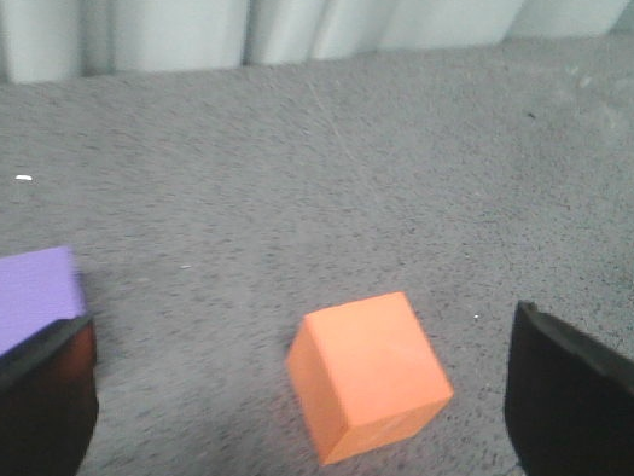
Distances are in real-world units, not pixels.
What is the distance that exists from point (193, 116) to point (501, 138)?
0.900 ft

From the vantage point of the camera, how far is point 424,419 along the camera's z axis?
1.055ft

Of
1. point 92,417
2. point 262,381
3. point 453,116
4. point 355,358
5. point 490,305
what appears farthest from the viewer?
point 453,116

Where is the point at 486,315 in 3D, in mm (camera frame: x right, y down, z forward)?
(115, 53, 411)

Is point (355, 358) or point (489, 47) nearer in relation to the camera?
point (355, 358)

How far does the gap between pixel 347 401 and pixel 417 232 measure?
0.190 m

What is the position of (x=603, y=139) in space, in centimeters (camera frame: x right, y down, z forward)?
(27.1, -9.4, 57.0)

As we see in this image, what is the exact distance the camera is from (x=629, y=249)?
48.3cm

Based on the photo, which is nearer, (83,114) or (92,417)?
(92,417)

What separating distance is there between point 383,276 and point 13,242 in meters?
0.240

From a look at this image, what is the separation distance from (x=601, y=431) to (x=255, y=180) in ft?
1.230

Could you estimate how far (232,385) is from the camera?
1.112ft

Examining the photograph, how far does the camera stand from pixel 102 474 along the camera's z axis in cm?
29.7

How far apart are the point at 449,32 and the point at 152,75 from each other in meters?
0.311

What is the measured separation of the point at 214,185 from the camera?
430mm

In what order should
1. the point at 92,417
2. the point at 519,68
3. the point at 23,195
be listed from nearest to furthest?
the point at 92,417 < the point at 23,195 < the point at 519,68

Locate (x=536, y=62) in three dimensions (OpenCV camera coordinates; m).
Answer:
(0.233, -0.187, 0.633)

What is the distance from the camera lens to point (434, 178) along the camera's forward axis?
0.486 metres

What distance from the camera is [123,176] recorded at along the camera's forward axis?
1.365 ft

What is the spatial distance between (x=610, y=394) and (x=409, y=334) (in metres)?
0.236

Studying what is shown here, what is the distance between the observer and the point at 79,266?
14.37 inches

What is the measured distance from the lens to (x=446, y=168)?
49.7cm

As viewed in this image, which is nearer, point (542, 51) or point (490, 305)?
point (490, 305)
